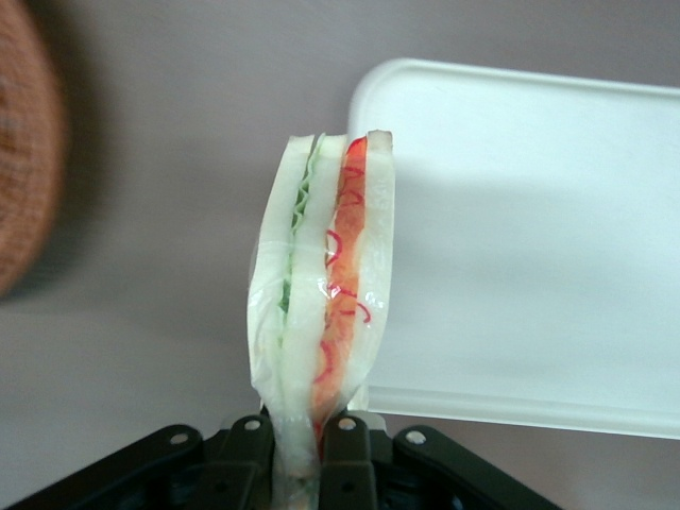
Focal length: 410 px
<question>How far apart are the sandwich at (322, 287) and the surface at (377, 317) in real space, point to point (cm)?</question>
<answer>1.9 centimeters</answer>
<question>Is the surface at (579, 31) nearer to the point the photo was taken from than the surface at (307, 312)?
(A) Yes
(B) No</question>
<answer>B</answer>
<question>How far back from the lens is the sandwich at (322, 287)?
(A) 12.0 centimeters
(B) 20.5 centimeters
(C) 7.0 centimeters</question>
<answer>A</answer>
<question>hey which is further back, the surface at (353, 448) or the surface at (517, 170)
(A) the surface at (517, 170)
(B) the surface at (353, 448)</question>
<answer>A</answer>
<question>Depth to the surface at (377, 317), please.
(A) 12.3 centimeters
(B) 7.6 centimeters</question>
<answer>A</answer>
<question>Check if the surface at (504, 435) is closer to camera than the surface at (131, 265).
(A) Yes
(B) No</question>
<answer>B</answer>
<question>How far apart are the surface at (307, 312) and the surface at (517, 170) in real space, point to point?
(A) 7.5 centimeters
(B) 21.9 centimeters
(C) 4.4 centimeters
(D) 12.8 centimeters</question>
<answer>B</answer>
